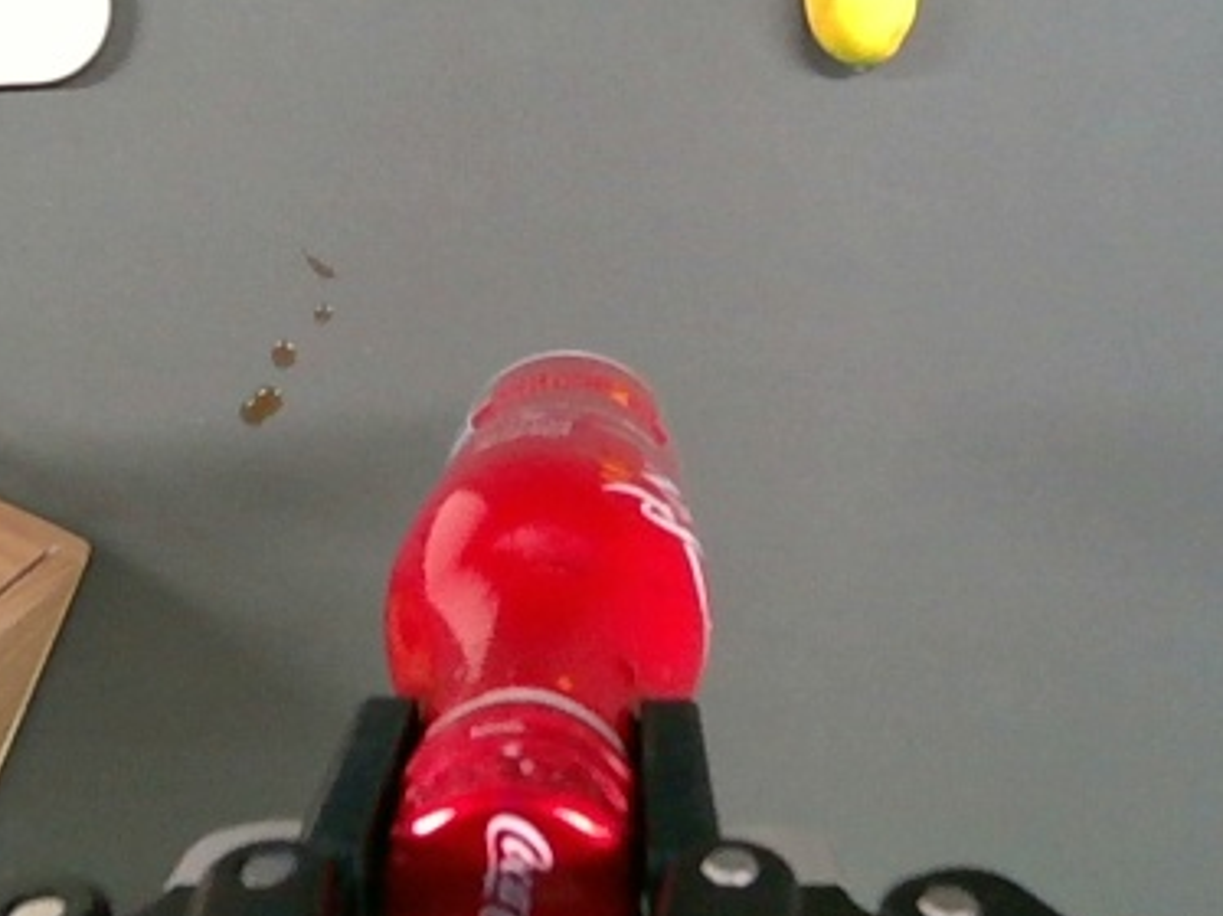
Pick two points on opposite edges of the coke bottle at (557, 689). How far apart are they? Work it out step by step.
Physical size: about 4.2 cm
Opposite edges: (396, 688), (693, 691)
Size in pixels = sqrt((693 - 396)^2 + (691 - 688)^2) = 297 px
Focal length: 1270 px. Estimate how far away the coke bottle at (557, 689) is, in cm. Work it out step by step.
Depth = focal length * physical size / size in pixels = 1270 * 4.2 / 297 = 18.0 cm
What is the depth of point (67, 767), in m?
0.633
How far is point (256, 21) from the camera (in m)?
0.546
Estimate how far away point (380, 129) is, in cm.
55.6
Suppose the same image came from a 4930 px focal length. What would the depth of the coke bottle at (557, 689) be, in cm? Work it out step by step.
Depth = focal length * physical size / size in pixels = 4930 * 4.2 / 297 = 69.7 cm
